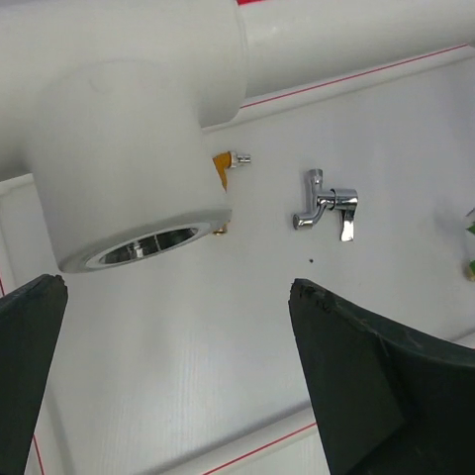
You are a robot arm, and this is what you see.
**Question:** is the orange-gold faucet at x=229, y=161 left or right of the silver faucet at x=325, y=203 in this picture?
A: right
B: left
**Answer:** B

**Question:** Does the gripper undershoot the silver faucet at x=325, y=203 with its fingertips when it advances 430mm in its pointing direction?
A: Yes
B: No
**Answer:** B

